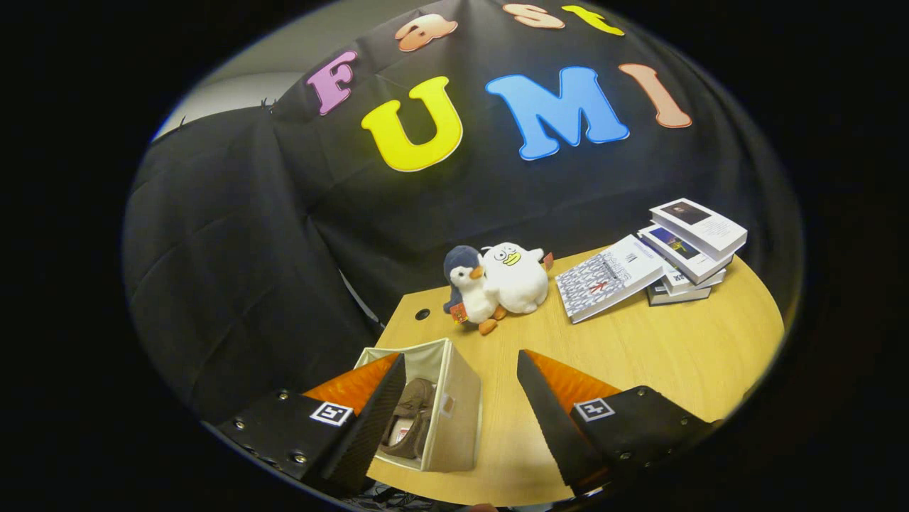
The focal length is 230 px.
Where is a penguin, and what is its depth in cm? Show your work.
Position in the image: (515, 274)
Edge pixels: (486, 283), (546, 272)
Size in the image = √((546 - 486)² + (283 - 272)²) = 61 px
Physical size ≈ 15.1 cm
Distance = focal length × physical size / size in the image = 230 × 15.1 / 61 = 56.9 cm
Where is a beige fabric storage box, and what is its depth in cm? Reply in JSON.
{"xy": [434, 361], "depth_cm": 38.2}
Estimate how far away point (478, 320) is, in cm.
55.8
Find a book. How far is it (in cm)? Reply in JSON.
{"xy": [613, 274], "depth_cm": 45.4}
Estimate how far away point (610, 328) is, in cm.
40.7
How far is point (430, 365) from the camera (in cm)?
39.2
